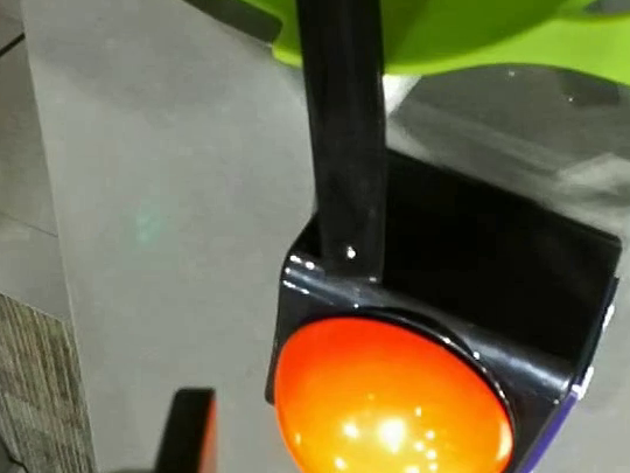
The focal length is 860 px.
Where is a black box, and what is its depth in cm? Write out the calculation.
Pixel: (511, 254)
Edge pixels: (292, 246), (585, 388)
Span in the image = √((585 - 292)² + (388 - 246)²) = 326 px
True span ≈ 10.8 cm
Distance = focal length × true span / span in the image = 860 × 10.8 / 326 = 28.5 cm
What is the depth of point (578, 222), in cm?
31.9
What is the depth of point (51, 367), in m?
2.568
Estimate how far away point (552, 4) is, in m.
0.184
